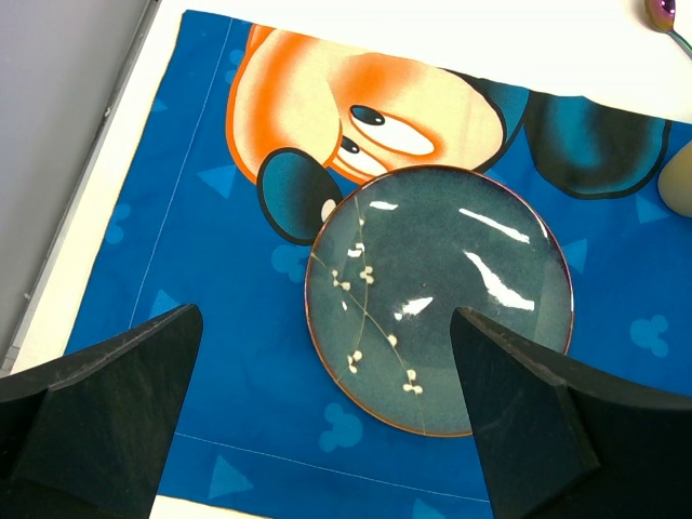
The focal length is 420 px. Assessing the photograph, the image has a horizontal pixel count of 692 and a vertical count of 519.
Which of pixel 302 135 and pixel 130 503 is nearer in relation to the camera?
pixel 130 503

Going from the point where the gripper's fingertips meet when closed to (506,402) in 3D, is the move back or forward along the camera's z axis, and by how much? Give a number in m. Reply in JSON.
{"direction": "back", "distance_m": 0.049}

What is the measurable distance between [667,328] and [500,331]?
0.338m

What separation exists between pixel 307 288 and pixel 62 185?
0.264 metres

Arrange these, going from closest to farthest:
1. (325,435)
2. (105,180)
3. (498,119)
1. (325,435)
2. (105,180)
3. (498,119)

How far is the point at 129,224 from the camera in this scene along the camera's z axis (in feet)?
1.161

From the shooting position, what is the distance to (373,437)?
325 mm

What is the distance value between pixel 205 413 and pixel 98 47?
350mm

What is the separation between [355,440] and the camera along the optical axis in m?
0.324

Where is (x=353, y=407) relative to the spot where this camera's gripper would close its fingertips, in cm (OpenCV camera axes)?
(1.4, 9.3, 17.9)

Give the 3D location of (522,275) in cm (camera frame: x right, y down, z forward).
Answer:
(15.0, 0.7, 34.9)

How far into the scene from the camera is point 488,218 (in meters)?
0.356

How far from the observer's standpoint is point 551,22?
16.51 inches

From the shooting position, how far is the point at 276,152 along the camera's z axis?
1.217ft

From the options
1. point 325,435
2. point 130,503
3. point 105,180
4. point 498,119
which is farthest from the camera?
point 498,119

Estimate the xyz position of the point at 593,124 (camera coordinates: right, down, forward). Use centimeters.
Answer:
(23.8, -13.4, 39.5)

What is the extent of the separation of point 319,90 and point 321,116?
27mm

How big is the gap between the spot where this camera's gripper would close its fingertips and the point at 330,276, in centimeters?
18.6

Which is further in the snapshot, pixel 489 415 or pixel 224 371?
pixel 224 371

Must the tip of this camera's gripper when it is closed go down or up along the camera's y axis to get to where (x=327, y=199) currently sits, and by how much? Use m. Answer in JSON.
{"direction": "up", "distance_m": 0.074}

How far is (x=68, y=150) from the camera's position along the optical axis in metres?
0.391

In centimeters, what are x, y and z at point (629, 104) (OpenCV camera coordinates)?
(27.8, -15.7, 40.3)

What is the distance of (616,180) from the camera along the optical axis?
0.383 metres

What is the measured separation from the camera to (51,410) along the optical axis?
7.4cm

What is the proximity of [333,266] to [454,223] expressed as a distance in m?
0.111

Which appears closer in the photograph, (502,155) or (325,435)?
(325,435)
